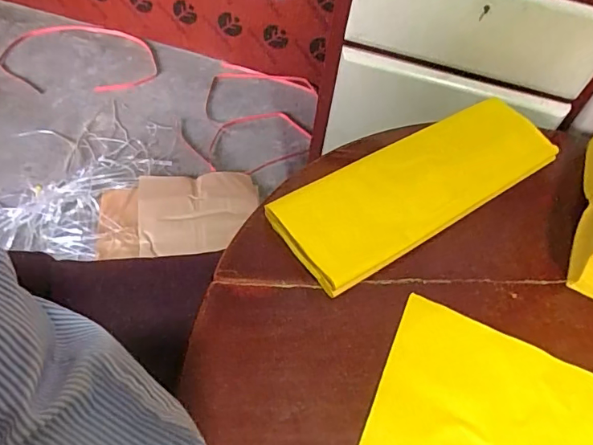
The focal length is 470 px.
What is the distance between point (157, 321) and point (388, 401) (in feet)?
0.728

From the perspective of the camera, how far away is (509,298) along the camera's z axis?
46.8cm

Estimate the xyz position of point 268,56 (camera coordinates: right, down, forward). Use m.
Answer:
(-0.082, -0.494, 1.398)

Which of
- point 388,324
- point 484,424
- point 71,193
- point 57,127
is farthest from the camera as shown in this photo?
point 57,127

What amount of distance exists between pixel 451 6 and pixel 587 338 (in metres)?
0.425

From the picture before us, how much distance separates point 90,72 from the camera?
135.7cm

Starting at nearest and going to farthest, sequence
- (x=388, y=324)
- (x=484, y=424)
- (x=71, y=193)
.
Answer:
1. (x=484, y=424)
2. (x=388, y=324)
3. (x=71, y=193)

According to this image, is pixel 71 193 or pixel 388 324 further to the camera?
pixel 71 193

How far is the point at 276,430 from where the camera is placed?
1.212 ft

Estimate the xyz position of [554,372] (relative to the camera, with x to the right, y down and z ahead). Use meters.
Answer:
(0.228, 0.132, 0.415)

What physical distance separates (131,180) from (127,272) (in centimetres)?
69.4

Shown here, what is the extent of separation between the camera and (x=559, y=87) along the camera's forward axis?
658mm

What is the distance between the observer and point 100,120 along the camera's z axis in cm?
123.5

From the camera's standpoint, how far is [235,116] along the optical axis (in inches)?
51.95

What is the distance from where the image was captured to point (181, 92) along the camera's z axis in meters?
1.350

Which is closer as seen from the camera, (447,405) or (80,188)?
(447,405)

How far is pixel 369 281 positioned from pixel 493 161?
0.223 metres

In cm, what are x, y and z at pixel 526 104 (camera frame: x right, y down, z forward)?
(33.2, -17.1, 67.8)

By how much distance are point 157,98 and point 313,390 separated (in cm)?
111.9

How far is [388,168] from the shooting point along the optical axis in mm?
507

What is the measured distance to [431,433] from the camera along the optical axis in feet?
1.237

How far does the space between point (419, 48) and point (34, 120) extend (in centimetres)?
102.0

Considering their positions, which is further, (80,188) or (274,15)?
(274,15)
